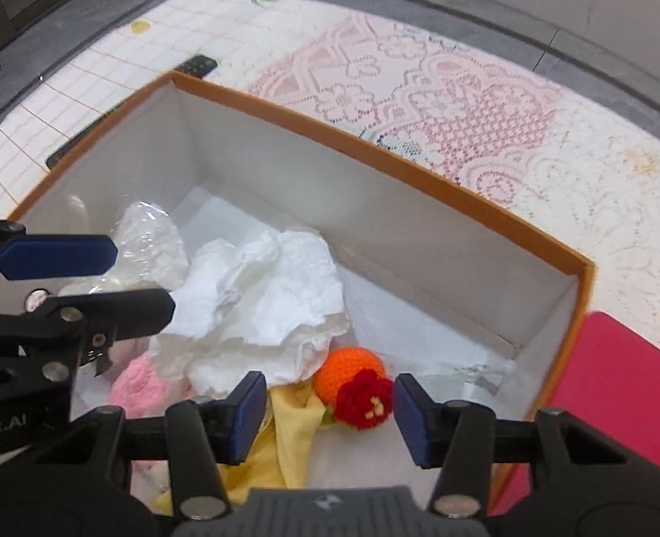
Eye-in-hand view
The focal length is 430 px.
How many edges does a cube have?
A cube has 12 edges.
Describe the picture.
A black gripper reaches over an open container holding crumpled white material, a yellow cloth, and small crocheted-looking items, set on a patterned surface.
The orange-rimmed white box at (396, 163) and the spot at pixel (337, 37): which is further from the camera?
My answer is the spot at pixel (337, 37).
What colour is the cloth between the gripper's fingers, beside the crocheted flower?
The cloth is yellow.
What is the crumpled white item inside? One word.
Box
